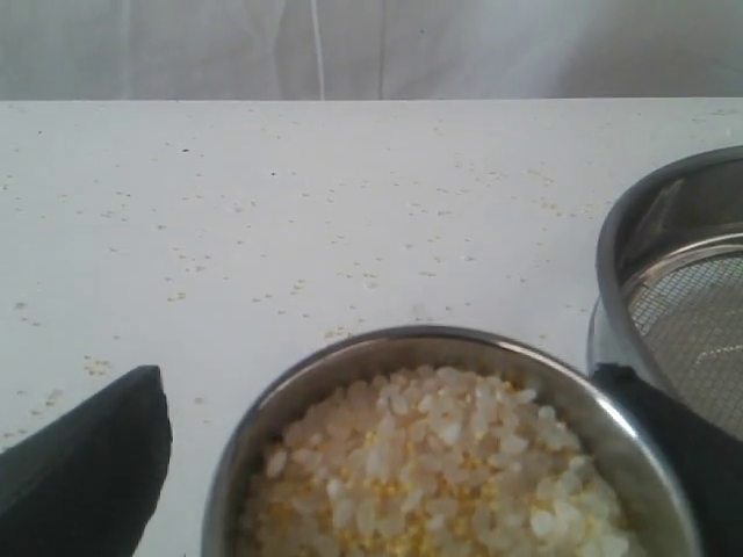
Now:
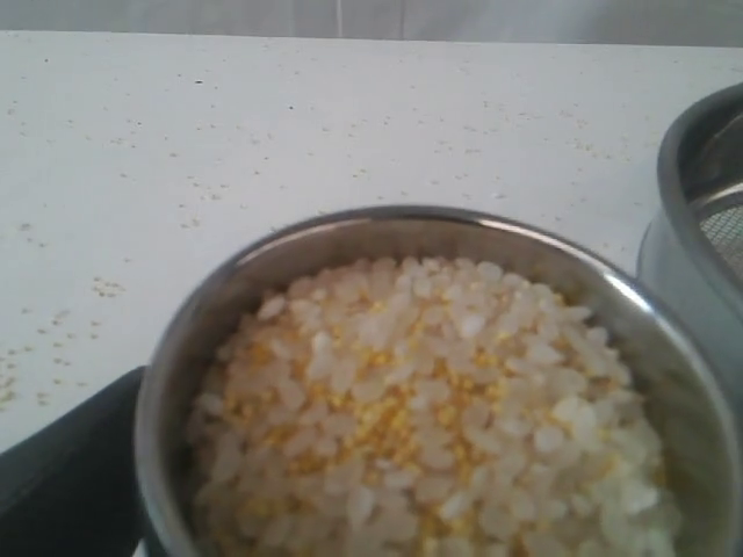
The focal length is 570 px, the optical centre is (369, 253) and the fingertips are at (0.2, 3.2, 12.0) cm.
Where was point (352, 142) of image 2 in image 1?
[331, 208]
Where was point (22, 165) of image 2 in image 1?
[17, 241]
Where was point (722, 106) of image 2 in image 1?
[652, 188]
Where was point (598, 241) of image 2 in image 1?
[560, 303]
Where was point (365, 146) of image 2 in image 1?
[343, 212]
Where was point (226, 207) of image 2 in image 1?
[211, 280]
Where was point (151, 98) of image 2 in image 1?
[140, 168]
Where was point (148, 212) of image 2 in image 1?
[135, 287]
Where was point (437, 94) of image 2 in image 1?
[412, 156]
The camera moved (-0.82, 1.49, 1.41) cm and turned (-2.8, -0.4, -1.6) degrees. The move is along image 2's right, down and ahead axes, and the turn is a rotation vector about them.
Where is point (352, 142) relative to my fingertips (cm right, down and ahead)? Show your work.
In image 1: (331, 208)
Lens distortion: small
Corrected for the turn = (331, 208) rotated by (2.8, 0.4, 1.6) degrees = (336, 179)
Parallax in y = 179 - 142 = 37 px
Pixels from centre = 179 - 253 = -74 px
Depth = (focal length * move down - pixels from centre * move ahead) / parallax = (570 * 1.49 - (-74) * 1.41) / 37 = (849.3 - (-104.34)) / 37 = 953.64 / 37 = 25.8 cm
Right of the camera = (x - centre x) * depth / focal length = (352 - 369) * 25.8 / 570 = -0.8 cm
Down from the camera = (y - centre y) * depth / focal length = (142 - 253) * 25.8 / 570 = -5.0 cm
From the fingertips = (right, down, depth) - fingertips = (-0.8, -5.0, 25.8) - (0.2, 3.2, 12.0) = (-1.0, -8.2, 13.8) cm
Would the fingertips close on that exact spot? no
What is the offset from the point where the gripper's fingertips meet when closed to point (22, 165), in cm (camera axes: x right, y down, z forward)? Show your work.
In image 1: (17, 241)
Lens distortion: small
Corrected for the turn = (17, 241) rotated by (2.8, 0.4, 1.6) degrees = (22, 203)
Parallax in y = 203 - 165 = 38 px
Pixels from centre = 203 - 253 = -50 px
Depth = (focal length * move down - pixels from centre * move ahead) / parallax = (570 * 1.49 - (-50) * 1.41) / 38 = (849.3 - (-70.5)) / 38 = 919.8 / 38 = 24.2 cm
Right of the camera ≈ -14.5 cm
Down from the camera ≈ -3.7 cm
From the fingertips = (right, down, depth) - fingertips = (-14.5, -3.7, 24.2) - (0.2, 3.2, 12.0) = (-14.7, -6.9, 12.2) cm
Would the fingertips close on that exact spot? no
